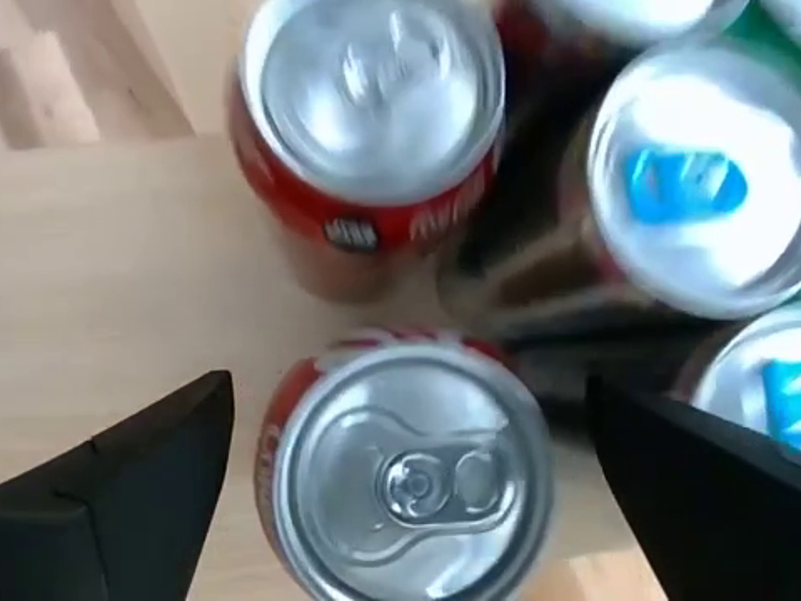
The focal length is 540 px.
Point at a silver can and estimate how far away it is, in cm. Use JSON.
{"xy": [671, 222], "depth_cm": 10.2}
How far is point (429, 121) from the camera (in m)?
0.110
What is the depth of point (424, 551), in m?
0.098
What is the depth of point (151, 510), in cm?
7.1
